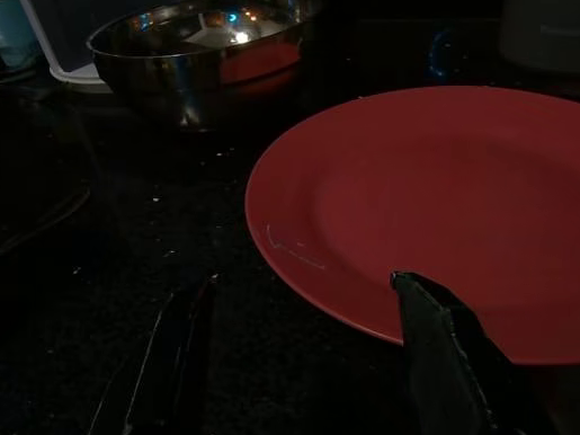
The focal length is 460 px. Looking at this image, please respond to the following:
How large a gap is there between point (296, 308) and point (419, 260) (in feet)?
0.200

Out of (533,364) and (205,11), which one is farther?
(205,11)

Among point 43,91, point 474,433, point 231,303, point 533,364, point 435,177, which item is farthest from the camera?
point 43,91

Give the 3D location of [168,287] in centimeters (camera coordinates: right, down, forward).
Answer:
(-5.6, 3.2, 20.7)

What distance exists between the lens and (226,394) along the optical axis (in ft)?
0.506

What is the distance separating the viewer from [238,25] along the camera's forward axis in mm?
379

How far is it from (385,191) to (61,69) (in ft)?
1.285

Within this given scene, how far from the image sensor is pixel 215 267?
0.701 feet

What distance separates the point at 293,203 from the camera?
9.47 inches

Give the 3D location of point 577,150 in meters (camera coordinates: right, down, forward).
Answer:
(0.157, -0.037, 0.257)

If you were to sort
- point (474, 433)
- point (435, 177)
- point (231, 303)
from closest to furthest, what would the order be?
point (474, 433) < point (231, 303) < point (435, 177)

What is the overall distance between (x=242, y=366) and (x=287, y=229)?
0.244 ft

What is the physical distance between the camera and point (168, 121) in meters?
0.318

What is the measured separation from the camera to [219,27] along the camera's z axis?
382mm

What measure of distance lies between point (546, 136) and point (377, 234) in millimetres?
131

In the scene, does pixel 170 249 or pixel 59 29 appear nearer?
pixel 170 249

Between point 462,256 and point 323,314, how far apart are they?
0.231ft

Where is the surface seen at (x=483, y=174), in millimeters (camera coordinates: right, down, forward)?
(107, -24, 257)

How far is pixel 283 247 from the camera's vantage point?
0.664 feet

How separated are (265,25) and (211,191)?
17.3 cm

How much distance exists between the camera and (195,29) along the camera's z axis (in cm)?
38.3

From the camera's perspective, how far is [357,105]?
313 millimetres

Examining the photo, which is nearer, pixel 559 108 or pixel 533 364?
pixel 533 364
